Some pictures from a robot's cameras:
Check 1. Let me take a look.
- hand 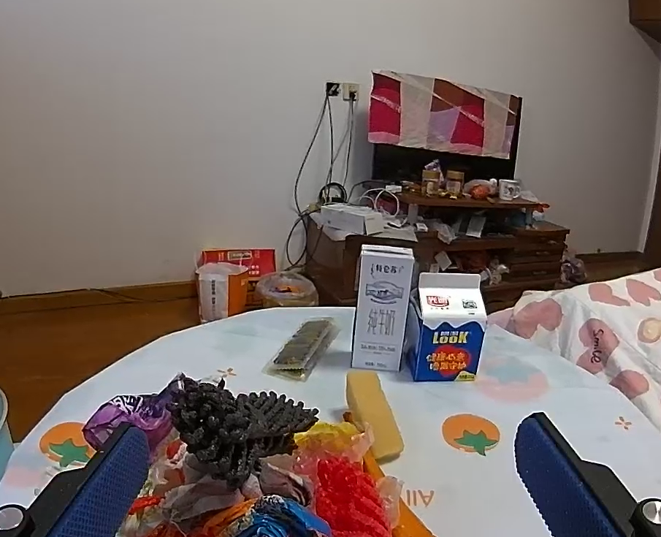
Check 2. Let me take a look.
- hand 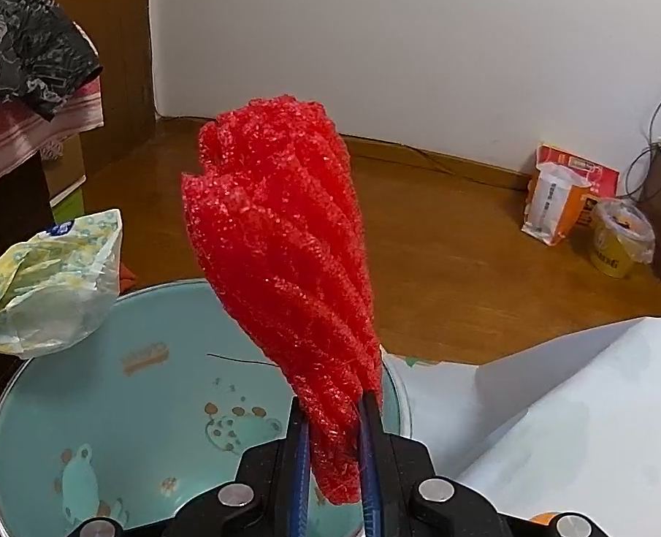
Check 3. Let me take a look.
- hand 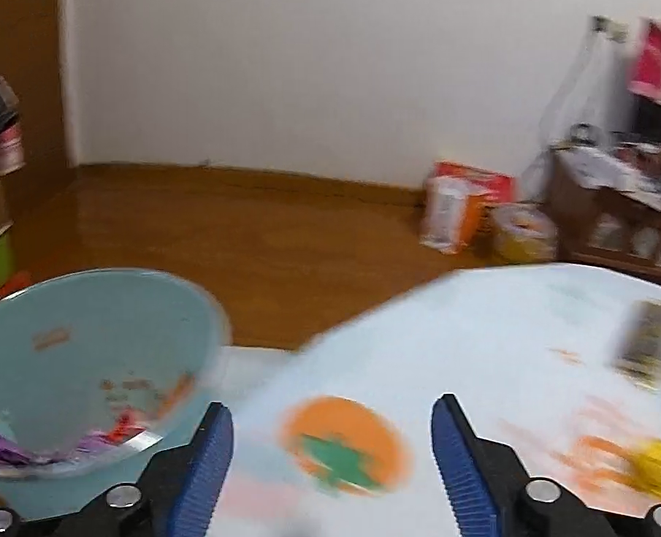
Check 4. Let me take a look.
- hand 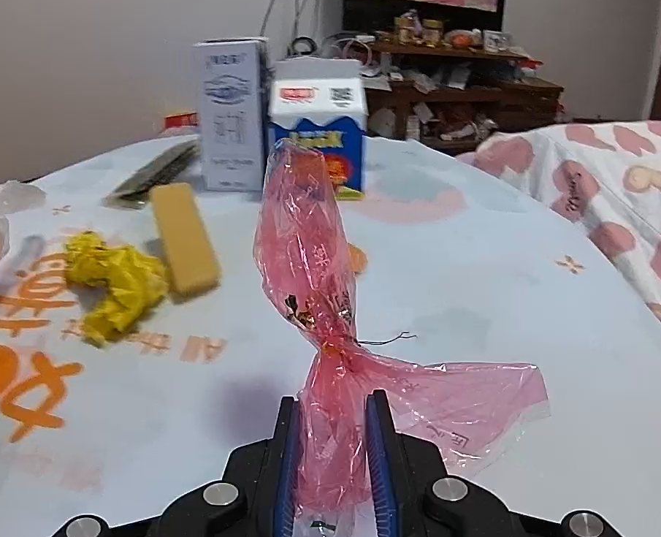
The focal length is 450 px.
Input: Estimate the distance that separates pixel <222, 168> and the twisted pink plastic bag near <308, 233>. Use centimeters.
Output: 27
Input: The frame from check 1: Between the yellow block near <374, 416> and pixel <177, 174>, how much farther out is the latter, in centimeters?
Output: 167
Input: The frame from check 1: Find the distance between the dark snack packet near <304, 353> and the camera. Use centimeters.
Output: 49
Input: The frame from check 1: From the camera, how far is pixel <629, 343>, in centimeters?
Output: 77
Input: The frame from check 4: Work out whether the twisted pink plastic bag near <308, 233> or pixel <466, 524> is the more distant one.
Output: twisted pink plastic bag near <308, 233>
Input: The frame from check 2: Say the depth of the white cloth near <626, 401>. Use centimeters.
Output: 21
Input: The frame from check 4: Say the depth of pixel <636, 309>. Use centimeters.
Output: 24
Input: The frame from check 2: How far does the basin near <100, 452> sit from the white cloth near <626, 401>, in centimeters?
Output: 36
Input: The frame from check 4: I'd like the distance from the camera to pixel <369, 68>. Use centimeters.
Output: 179
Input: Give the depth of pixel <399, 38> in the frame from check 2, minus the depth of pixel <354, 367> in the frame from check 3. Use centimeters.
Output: 144
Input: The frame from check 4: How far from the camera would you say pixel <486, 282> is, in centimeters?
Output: 27
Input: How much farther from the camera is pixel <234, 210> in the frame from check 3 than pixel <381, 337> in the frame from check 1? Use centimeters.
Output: 143
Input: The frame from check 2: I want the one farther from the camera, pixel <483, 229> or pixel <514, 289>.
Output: pixel <483, 229>
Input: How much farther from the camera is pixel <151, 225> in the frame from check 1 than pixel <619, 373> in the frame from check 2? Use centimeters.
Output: 184
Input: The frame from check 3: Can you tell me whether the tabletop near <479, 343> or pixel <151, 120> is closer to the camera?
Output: tabletop near <479, 343>
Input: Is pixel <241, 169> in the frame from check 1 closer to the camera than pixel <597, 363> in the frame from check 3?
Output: no
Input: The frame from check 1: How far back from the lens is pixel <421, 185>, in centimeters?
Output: 221
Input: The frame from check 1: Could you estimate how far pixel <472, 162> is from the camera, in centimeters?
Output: 241
